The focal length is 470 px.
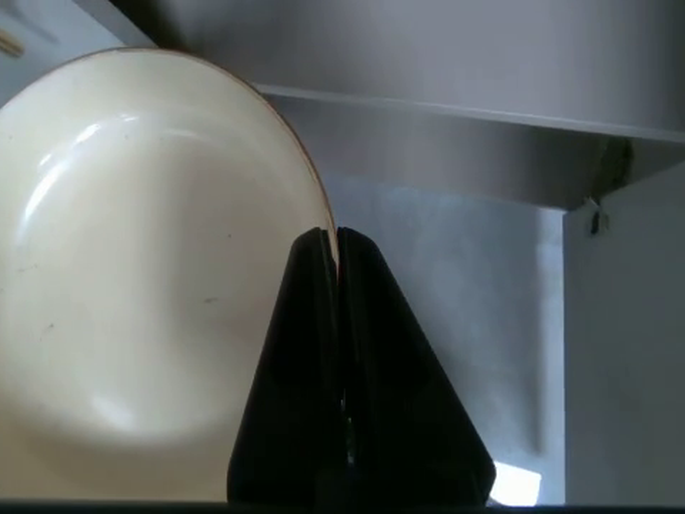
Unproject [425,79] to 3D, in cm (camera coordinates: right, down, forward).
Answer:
(6.3, -13.7, 36.5)

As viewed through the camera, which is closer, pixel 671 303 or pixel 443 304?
pixel 671 303

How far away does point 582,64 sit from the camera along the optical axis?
0.352m

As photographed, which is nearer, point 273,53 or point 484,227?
point 273,53

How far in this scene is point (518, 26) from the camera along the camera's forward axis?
1.182 feet

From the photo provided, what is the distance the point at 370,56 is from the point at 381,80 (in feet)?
0.074

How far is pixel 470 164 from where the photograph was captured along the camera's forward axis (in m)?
0.624

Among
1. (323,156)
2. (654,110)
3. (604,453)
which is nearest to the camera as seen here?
(654,110)

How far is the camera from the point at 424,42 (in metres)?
0.367

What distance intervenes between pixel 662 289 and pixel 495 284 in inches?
14.83

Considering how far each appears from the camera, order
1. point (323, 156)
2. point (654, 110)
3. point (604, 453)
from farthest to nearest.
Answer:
1. point (323, 156)
2. point (604, 453)
3. point (654, 110)

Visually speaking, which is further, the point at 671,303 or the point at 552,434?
the point at 552,434

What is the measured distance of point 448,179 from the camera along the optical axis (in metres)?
0.629

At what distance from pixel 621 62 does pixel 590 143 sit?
264 millimetres

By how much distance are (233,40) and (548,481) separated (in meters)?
0.747

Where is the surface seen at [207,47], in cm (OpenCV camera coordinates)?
(-11.6, -18.0, 39.0)

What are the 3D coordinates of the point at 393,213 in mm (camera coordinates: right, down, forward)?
(82, -72, 786)

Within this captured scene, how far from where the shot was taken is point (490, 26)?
363mm

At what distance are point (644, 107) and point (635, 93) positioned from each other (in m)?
0.012

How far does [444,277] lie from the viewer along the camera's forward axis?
76.8cm

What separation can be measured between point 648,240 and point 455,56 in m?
0.224

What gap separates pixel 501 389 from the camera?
0.748 meters

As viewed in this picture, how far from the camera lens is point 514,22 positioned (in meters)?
0.361
